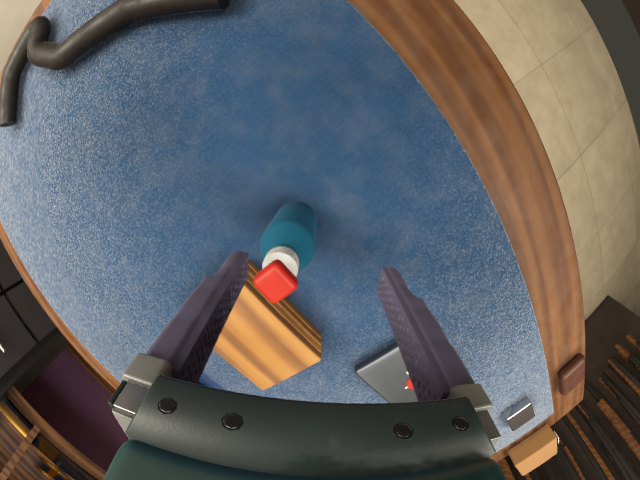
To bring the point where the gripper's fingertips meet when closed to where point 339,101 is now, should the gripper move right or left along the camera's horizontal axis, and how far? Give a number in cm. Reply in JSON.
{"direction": "right", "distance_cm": 3.0}

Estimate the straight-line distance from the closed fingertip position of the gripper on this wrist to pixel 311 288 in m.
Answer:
0.275

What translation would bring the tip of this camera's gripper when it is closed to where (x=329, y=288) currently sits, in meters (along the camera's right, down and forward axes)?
(0.019, 0.058, 0.268)

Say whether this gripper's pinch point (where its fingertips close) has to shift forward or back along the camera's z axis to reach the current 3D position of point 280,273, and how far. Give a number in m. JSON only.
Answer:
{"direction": "forward", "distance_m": 0.037}

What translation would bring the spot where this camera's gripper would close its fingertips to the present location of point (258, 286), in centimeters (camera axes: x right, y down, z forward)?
(-4.4, 1.6, 4.1)

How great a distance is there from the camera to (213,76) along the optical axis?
13.10 inches

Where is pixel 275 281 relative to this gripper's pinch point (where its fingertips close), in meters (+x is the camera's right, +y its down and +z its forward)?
(-0.030, 0.012, 0.039)

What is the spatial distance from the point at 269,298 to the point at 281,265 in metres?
0.029

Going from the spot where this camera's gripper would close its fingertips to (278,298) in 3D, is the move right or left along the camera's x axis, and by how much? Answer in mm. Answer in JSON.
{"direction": "left", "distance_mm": 29}

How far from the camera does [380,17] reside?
0.317 metres

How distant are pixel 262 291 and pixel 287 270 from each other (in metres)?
0.026

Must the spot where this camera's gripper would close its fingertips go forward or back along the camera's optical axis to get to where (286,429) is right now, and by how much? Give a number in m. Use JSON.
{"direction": "back", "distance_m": 0.120}

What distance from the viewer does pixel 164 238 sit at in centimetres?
41.0

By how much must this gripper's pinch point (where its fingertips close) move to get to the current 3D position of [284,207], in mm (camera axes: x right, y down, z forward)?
(-43, -63, 192)

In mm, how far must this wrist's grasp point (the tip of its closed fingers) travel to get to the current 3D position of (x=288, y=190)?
242

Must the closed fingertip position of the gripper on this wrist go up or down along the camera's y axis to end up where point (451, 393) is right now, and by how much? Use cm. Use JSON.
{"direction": "down", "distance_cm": 2.9}

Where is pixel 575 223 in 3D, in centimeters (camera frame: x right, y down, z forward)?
(162.0, -10.5, 121.1)

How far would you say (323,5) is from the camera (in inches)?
11.77

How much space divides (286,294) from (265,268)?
0.085 feet

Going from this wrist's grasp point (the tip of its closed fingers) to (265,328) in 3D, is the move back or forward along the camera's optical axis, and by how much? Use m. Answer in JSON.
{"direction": "forward", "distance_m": 0.209}
